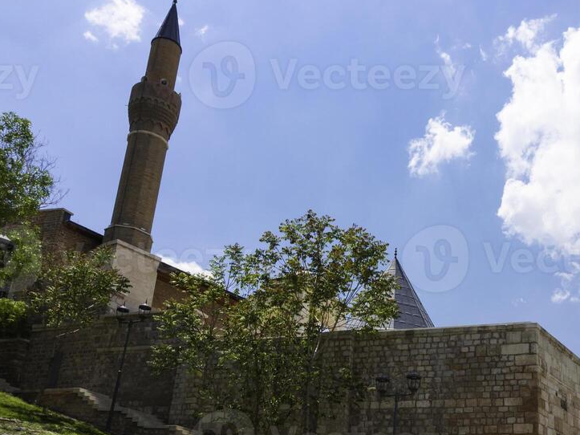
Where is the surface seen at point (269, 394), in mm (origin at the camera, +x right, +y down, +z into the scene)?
(-556, 4694, 16012)

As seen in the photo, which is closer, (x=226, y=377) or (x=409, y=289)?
(x=226, y=377)

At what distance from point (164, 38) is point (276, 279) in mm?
26026

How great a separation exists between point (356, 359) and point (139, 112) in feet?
73.9

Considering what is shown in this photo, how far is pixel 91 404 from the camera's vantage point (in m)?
20.5

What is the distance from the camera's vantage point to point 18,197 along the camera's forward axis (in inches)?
587

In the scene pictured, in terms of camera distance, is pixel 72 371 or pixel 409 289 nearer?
pixel 72 371

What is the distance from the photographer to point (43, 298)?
2415 cm

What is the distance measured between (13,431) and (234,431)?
6.84 m

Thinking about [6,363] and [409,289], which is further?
[409,289]

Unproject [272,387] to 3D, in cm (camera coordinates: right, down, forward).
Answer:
(-47, 452, 1608)

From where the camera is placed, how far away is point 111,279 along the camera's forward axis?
937 inches

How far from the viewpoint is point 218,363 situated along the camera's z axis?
17.5 m

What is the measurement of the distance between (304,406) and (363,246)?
493 centimetres

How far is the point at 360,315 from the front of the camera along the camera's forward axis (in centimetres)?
1728

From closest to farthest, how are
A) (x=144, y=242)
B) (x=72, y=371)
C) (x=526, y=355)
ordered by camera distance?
(x=526, y=355) < (x=72, y=371) < (x=144, y=242)

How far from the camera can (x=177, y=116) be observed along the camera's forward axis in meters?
37.0

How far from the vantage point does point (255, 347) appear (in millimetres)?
16587

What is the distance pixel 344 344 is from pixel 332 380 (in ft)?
5.47

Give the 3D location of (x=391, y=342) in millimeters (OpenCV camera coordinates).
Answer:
(3027, 3780, 18435)

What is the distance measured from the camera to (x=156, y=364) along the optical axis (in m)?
18.4

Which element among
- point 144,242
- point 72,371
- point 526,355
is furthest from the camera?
point 144,242

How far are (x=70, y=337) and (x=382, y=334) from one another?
1392 cm
